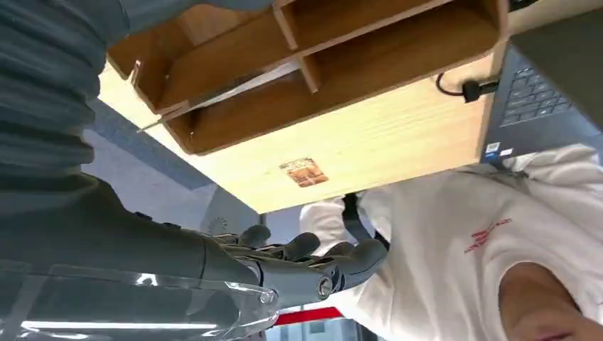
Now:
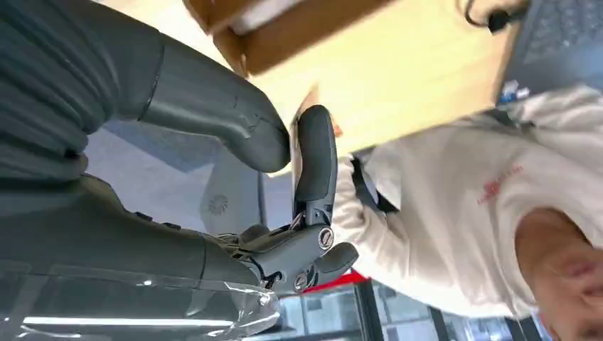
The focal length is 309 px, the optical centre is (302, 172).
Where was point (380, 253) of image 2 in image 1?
[362, 297]
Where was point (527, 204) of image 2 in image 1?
[514, 258]
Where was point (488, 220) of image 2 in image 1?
[474, 272]
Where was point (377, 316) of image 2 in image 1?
out of view
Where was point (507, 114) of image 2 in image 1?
[502, 162]
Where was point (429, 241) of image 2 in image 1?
[414, 288]
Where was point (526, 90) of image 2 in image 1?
[510, 150]
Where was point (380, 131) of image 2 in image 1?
[364, 178]
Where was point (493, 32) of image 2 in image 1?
[467, 99]
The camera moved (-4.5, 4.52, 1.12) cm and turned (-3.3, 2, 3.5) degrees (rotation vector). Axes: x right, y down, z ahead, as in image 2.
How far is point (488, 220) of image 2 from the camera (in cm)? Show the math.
In image 1: (474, 272)
Lens distortion: small
Corrected for the turn = (474, 272) rotated by (3.3, -2, -3.5) degrees = (463, 241)
Shift in x = 463 - 488 = -25 px
Pixels from centre = 463 - 302 = 161 px
Depth = (focal length * move right - pixels from centre * move ahead) / shift = (309 * (-4.5) - 161 * 1.12) / (-25) = (-1390.5 - 180.32) / (-25) = -1570.82 / (-25) = 62.8 cm
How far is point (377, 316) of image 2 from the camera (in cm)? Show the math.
In image 1: out of view, so can't triangulate
Depth by eye ≈ 328.1 cm
